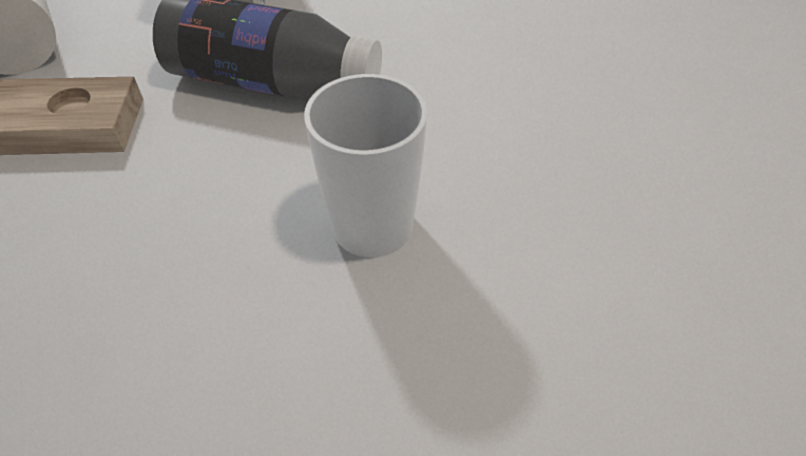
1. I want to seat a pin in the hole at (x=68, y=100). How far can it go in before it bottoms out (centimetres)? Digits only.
0.6
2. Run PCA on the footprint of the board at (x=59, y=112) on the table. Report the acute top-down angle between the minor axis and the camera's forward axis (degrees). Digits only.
2
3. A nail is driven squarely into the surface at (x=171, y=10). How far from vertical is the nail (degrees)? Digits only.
23
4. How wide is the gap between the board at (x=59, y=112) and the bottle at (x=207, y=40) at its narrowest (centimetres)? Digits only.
1.5
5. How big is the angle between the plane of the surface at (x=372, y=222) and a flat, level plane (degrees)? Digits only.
85
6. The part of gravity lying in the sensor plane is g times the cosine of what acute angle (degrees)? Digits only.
51
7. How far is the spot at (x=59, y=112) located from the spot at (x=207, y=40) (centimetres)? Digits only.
8.8
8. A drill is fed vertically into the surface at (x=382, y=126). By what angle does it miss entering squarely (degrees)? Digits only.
87
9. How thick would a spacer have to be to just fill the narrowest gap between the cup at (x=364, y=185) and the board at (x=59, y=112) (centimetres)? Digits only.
11.9
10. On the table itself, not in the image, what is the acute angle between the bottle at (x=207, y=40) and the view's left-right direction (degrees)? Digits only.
16
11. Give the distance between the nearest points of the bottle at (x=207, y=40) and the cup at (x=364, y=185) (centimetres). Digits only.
5.4
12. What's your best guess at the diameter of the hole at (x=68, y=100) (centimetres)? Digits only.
2.2
